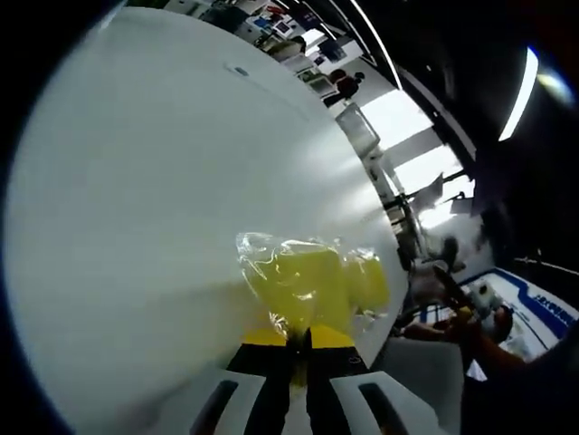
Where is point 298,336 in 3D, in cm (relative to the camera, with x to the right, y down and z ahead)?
(-0.1, 6.1, 10.2)

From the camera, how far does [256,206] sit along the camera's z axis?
0.580ft

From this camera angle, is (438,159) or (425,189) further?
(438,159)

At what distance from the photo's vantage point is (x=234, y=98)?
21.2 centimetres

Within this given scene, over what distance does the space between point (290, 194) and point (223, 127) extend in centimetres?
11.5

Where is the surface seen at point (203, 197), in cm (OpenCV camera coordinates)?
(-7.4, -2.8, 13.4)

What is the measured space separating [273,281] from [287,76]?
67.9 cm

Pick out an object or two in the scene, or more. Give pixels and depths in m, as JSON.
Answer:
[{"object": "white table", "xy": [136, 208], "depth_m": 0.088}, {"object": "yellow silicone block", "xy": [303, 285], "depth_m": 0.109}]

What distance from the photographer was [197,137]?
14.5 centimetres

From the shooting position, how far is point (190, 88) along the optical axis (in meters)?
0.151

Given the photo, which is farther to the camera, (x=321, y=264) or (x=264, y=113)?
(x=264, y=113)

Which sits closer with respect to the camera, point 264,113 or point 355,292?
point 355,292

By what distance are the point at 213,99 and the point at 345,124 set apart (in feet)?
3.926

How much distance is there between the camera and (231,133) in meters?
0.184

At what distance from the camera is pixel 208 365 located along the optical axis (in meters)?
0.089

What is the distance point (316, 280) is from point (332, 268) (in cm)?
1.7

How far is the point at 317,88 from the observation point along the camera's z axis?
2.001 meters

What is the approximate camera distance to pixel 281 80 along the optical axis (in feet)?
1.380
